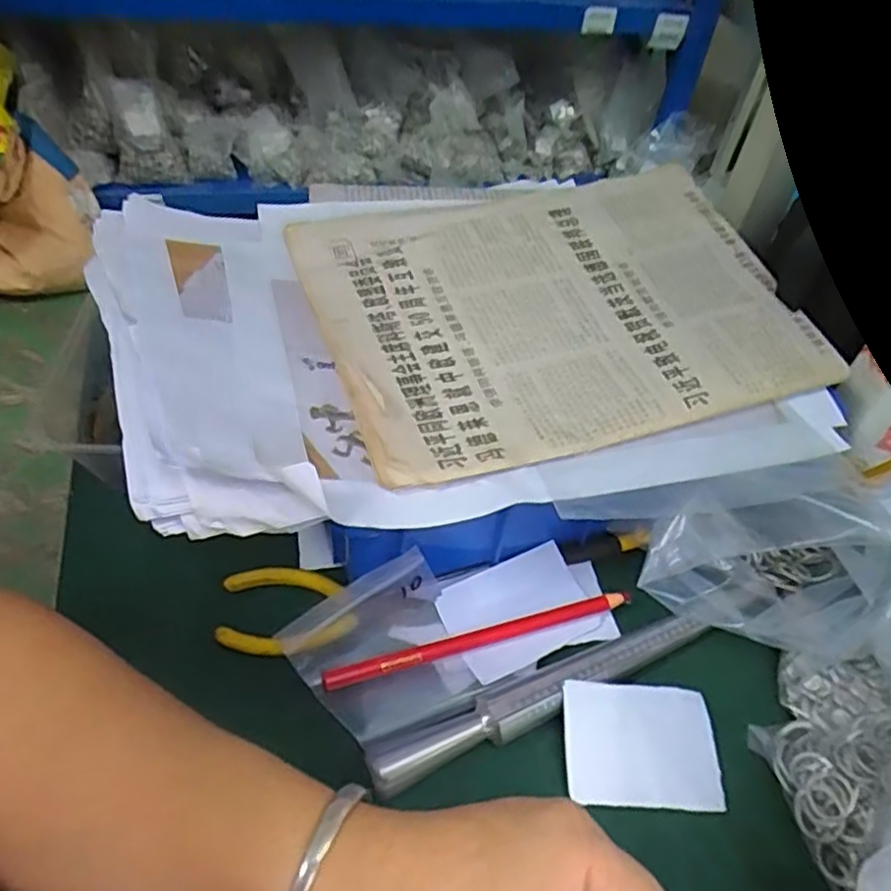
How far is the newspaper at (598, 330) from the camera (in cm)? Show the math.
Opposite edges: (285, 231), (845, 376)
Real size parallel to the image plane ≈ 32.3 cm
Apparent size = √((845 - 285)² + (376 - 231)²) = 578 px
Focal length ≈ 680 px
Depth = focal length · real size / apparent size = 680 · 32.3 / 578 = 38.0 cm
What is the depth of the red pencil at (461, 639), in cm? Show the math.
Opposite edges: (322, 684), (628, 597)
Real size parallel to the image plane ≈ 16.3 cm
Apparent size = √((628 - 322)² + (684 - 597)²) = 318 px
Depth = focal length · real size / apparent size = 680 · 16.3 / 318 = 34.9 cm
